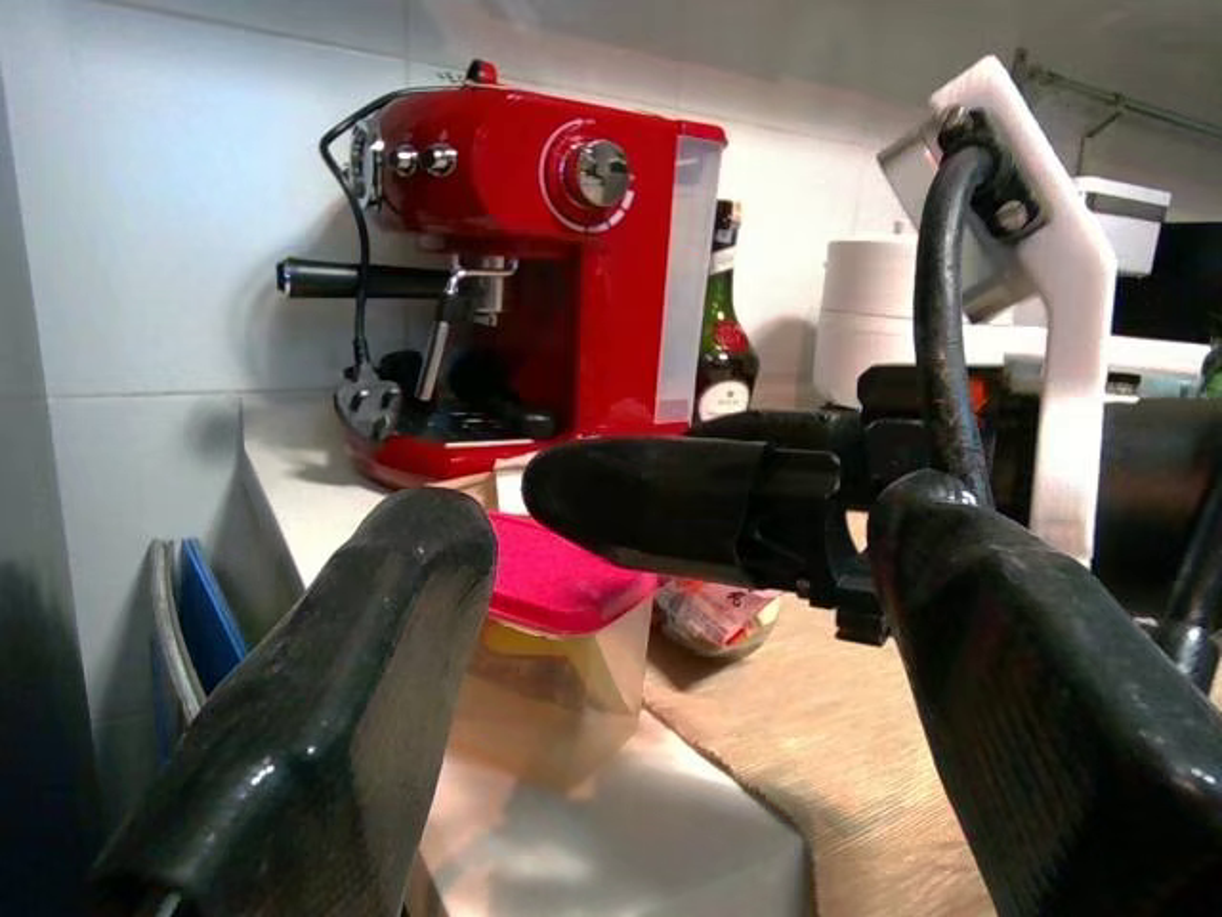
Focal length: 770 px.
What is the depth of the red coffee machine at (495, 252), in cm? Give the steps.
True span ≈ 25.2 cm
Opposite edges: (468, 472), (516, 89)
Apparent span = √((516 - 468)² + (472 - 89)²) = 386 px
Distance = focal length · true span / apparent span = 770 · 25.2 / 386 = 50.3 cm
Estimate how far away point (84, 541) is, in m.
0.616
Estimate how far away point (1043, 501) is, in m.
0.132
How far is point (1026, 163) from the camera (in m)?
0.134
